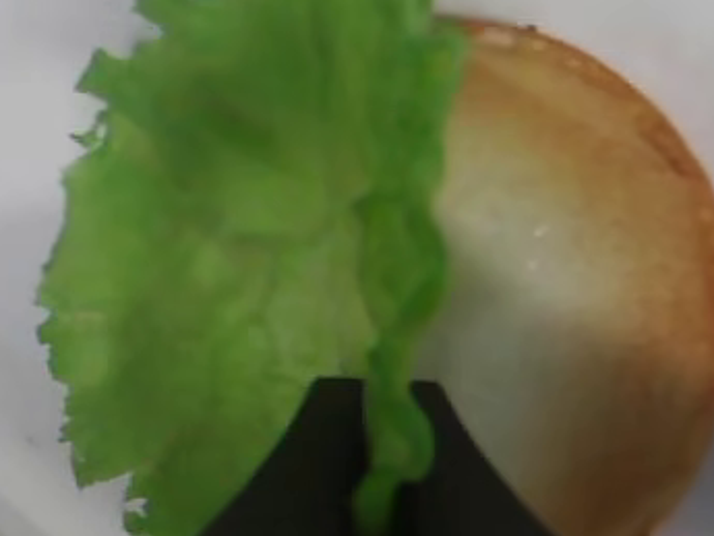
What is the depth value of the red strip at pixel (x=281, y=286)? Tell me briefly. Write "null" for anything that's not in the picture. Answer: null
